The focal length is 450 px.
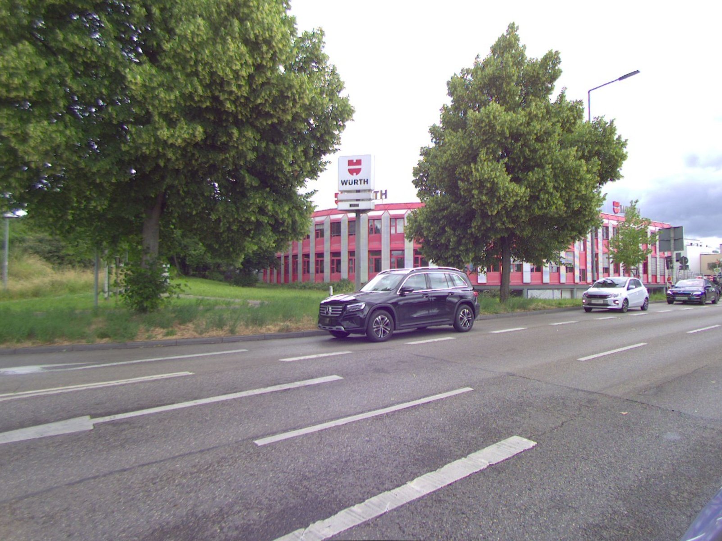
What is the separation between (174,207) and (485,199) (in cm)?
1043

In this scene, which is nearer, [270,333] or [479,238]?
[270,333]

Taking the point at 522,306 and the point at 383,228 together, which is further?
the point at 383,228

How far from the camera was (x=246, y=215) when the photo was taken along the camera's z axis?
38.3 ft

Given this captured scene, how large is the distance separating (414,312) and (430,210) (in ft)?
30.3

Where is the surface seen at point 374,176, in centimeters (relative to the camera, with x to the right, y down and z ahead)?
(86, -546, 2694)

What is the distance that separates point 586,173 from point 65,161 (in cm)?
1613

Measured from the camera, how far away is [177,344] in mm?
10317

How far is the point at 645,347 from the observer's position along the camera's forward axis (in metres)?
8.71

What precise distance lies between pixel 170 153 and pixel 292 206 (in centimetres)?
443

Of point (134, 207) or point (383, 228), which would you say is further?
point (383, 228)

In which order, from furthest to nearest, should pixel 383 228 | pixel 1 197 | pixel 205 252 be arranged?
pixel 383 228, pixel 205 252, pixel 1 197

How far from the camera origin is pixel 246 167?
1208 cm

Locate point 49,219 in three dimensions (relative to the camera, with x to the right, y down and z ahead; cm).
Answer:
(-776, -124, 1147)

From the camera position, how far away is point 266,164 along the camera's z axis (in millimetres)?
11261

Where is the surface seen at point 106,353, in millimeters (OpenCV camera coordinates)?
(-5020, 1582, 9060)

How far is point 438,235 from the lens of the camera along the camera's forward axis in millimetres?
19039

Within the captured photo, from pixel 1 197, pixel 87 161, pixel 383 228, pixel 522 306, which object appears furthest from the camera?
pixel 383 228

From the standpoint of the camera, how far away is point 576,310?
725 inches

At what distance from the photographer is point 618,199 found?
4792 centimetres

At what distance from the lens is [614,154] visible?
18.5m

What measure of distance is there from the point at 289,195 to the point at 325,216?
3118cm

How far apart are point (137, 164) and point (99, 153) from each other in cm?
83
